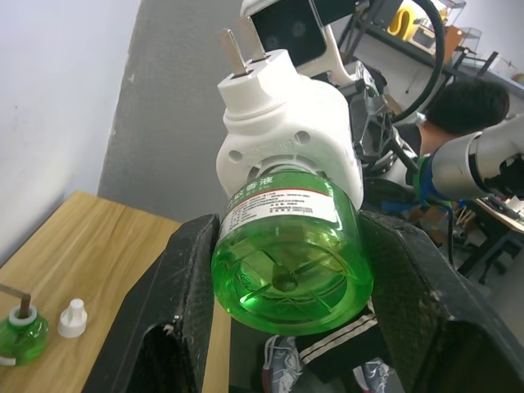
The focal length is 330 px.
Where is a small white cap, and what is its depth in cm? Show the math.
Location: (73, 318)
Edges: (68, 338), (78, 298)
Size in pixels = √((78 − 68)² + (338 − 298)²) = 41 px
True size ≈ 4.5 cm
Distance from the camera = focal length × true size / size in pixels = 330 × 4.5 / 41 = 36.2 cm
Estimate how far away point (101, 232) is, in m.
0.491
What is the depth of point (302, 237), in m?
0.078
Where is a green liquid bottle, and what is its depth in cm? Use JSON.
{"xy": [286, 263], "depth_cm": 8.5}
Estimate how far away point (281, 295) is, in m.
0.092
